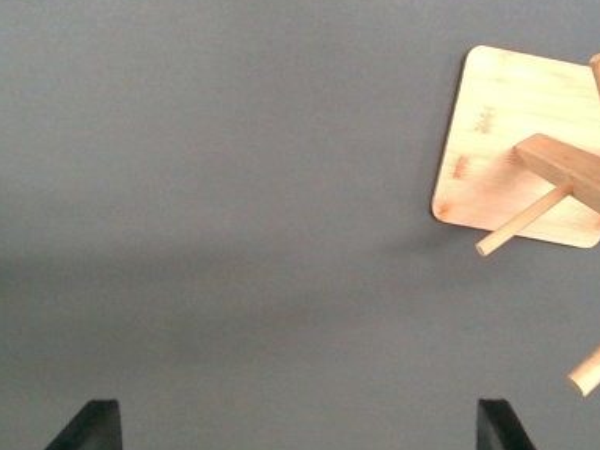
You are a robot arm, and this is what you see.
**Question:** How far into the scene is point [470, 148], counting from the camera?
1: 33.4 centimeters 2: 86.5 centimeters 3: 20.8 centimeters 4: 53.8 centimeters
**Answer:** 4: 53.8 centimeters

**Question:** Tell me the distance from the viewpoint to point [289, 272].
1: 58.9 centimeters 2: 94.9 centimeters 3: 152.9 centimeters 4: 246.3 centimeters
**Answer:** 1: 58.9 centimeters

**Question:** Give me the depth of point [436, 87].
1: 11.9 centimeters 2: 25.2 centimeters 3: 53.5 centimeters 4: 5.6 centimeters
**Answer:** 3: 53.5 centimeters

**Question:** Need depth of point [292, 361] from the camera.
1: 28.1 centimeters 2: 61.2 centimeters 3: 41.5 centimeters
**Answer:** 2: 61.2 centimeters

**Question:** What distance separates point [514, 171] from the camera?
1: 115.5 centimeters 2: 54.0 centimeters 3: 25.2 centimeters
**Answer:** 2: 54.0 centimeters

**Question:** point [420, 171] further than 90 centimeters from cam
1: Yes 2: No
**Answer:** 2: No

